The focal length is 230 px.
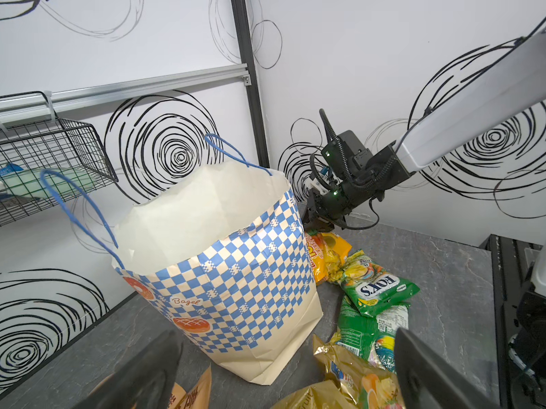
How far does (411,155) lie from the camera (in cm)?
32.3

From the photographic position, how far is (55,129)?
1.441 feet

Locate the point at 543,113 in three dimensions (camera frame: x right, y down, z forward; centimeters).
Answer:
(52.1, -16.5, 40.6)

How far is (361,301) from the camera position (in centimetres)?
39.3

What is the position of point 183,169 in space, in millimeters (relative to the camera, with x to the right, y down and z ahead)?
(-256, -95, 681)

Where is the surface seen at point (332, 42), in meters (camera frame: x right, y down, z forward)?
(0.157, -0.393, 0.588)

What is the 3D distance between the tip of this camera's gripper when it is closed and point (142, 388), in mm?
50

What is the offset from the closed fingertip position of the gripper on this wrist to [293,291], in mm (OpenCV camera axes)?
(26, 66, 235)

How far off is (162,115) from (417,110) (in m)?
0.634

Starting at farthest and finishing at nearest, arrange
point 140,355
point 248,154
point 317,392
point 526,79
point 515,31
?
point 248,154 > point 515,31 > point 317,392 > point 526,79 > point 140,355

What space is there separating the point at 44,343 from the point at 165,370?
0.652m

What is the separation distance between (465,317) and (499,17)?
52.0cm

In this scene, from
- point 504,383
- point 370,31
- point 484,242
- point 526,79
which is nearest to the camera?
point 526,79

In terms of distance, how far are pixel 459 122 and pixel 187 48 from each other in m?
0.638

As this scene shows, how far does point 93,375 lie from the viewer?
441mm

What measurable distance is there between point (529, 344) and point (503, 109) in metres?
0.320

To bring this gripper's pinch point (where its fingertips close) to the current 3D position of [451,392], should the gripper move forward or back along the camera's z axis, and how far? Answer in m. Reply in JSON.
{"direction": "back", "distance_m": 0.036}

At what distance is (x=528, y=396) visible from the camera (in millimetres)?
288

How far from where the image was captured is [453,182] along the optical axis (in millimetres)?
548

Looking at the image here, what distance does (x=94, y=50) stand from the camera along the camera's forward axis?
0.479 metres

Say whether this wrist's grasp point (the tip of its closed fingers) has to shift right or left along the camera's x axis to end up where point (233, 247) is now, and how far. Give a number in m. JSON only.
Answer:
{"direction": "left", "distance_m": 0.047}

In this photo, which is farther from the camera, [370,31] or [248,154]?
[248,154]

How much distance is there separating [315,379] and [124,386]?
0.390 meters

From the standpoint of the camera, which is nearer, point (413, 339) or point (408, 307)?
point (413, 339)

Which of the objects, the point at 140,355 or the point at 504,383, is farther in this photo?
the point at 504,383

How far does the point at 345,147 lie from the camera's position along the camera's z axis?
416 millimetres

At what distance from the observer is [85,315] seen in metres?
0.558
